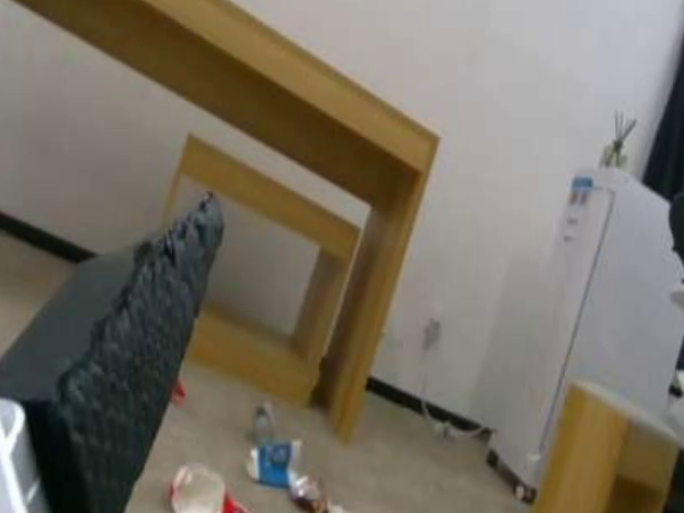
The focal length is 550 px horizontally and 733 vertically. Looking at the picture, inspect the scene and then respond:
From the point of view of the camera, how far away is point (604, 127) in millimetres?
2599

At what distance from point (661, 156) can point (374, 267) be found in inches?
70.81

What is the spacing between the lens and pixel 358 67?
7.409 feet

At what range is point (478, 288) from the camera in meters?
2.510

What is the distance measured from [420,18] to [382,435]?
130.1cm

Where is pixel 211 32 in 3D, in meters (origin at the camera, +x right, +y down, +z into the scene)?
(-0.352, -0.461, 1.520)

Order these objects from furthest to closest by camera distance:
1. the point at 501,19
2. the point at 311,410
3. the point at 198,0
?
the point at 501,19
the point at 311,410
the point at 198,0

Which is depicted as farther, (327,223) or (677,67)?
(677,67)

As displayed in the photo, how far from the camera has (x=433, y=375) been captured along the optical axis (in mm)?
2486

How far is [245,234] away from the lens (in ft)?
7.240

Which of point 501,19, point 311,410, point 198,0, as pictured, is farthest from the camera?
point 501,19

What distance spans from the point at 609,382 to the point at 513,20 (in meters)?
1.261

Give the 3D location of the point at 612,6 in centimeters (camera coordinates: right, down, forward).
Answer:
(133.7, -93.1, 253.3)

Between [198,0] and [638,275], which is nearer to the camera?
[198,0]

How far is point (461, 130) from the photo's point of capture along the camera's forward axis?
2.405 metres

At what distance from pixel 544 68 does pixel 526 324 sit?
926 mm

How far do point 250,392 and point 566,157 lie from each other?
1.746 metres

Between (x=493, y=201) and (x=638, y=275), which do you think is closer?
(x=638, y=275)

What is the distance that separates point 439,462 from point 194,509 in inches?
45.52

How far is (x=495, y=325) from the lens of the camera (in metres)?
2.552

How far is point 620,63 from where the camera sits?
101.78 inches

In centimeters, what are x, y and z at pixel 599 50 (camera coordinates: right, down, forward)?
(127.2, -76.4, 254.2)

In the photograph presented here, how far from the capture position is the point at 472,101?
2.404m
